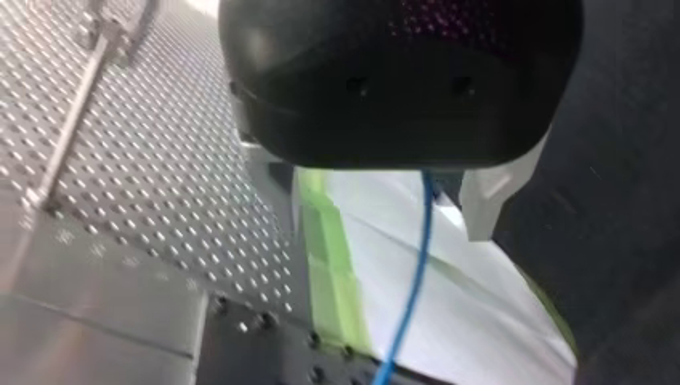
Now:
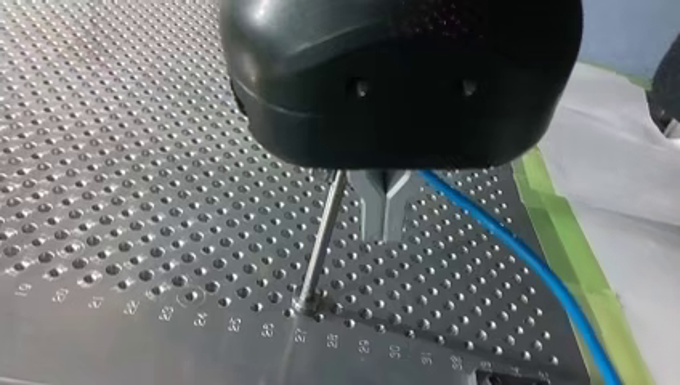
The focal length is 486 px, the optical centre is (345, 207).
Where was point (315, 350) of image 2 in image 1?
[42, 240]
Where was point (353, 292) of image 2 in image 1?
[103, 207]
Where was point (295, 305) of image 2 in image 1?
[33, 198]
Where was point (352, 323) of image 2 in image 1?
[92, 229]
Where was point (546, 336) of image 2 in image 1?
[286, 289]
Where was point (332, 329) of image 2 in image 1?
[68, 228]
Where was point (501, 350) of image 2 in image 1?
[241, 288]
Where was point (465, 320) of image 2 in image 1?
[215, 258]
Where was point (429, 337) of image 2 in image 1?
[170, 260]
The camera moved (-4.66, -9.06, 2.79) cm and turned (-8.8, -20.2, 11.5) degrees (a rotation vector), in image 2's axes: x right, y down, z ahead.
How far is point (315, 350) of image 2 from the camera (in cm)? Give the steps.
Same point in image 1: (42, 240)
Lens distortion: small
With the camera's turn undone = (42, 240) rotated by (8.8, 20.2, -11.5) degrees = (248, 201)
Shift in y = 201 - 350 = -149 px
Pixels from centre = 201 - 207 = -6 px
Depth = (focal length * move down - pixels from centre * move ahead) / shift = (486 * (-9.06) - (-6) * 2.79) / (-149) = (-4403.16 - (-16.74)) / (-149) = -4386.42 / (-149) = 29.4 cm
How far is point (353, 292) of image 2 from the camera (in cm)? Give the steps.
Same point in image 1: (103, 207)
Lens distortion: small
With the camera's turn undone = (103, 207) rotated by (8.8, 20.2, -11.5) degrees = (287, 163)
Shift in y = 163 - 292 = -129 px
Pixels from centre = 163 - 207 = -44 px
Depth = (focal length * move down - pixels from centre * move ahead) / shift = (486 * (-9.06) - (-44) * 2.79) / (-129) = (-4403.16 - (-122.76)) / (-129) = -4280.4 / (-129) = 33.2 cm
